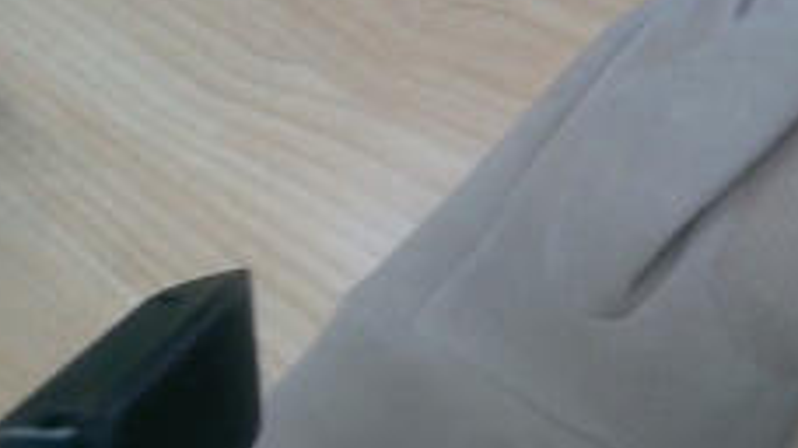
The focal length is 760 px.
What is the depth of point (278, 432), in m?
0.147
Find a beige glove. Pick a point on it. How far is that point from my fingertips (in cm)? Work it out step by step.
Where the fingertips would meet: pixel (548, 323), depth ~ 11.2 cm
Beige glove: pixel (533, 411), depth ~ 14.9 cm
Ahead = object depth - fingertip depth = 14.9 - 11.2 = 3.7 cm
Right of the fingertips ~ 0.0 cm
Down from the fingertips ~ 1.9 cm
Distance = sqrt(ahead**2 + right**2 + down**2) = sqrt(3.7**2 + 0.0**2 + 1.9**2) = 4.2 cm
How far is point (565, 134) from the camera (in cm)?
18.1
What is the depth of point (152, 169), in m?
0.199
